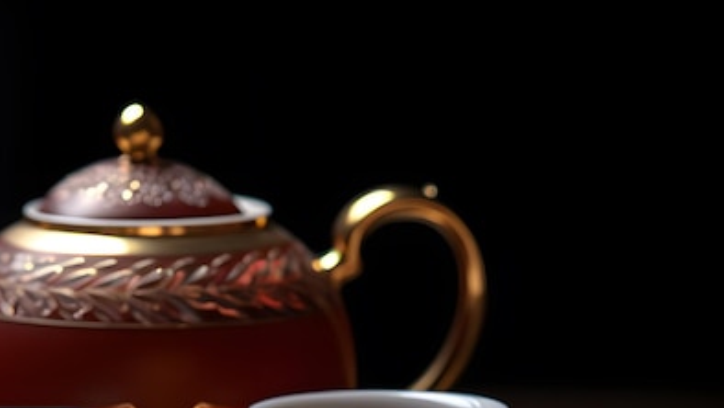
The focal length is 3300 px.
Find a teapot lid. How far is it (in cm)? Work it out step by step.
Location: (140, 186)
Opposite edges: (30, 203), (267, 206)
Span in pixels = sqrt((267 - 30)^2 + (206 - 203)^2) = 237 px
Physical span ≈ 8.7 cm
Depth = focal length * physical span / span in pixels = 3300 * 8.7 / 237 = 121.1 cm
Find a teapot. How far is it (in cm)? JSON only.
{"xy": [144, 302], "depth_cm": 117.3}
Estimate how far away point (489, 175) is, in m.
1.556
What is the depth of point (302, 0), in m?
1.524
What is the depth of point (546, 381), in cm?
160.9
